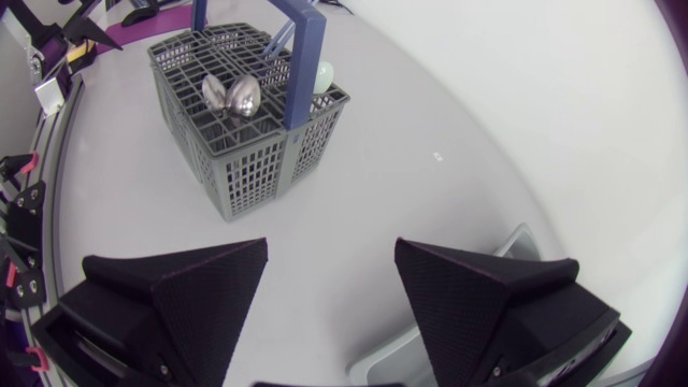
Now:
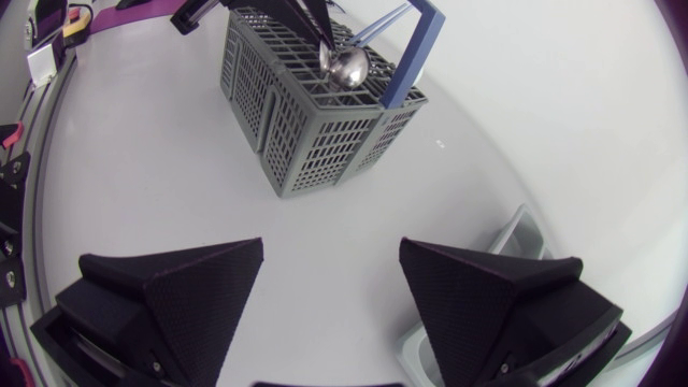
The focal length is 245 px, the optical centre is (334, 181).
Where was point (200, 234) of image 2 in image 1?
hidden
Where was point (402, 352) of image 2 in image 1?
[349, 375]
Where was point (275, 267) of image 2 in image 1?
hidden
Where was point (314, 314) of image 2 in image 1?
[276, 330]
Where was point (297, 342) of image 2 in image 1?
[258, 352]
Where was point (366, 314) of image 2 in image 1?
[325, 334]
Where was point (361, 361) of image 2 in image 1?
[317, 376]
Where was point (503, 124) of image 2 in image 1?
[513, 130]
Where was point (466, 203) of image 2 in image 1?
[458, 222]
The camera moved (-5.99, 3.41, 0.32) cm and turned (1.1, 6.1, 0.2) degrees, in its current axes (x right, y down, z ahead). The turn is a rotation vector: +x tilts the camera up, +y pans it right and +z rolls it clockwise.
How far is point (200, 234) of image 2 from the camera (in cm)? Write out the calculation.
In image 1: hidden, so can't triangulate
Estimated depth ≈ 19.0 cm
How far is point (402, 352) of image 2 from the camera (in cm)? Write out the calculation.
In image 1: (349, 375)
Lens distortion: too large to triangulate
Estimated depth ≈ 16.1 cm
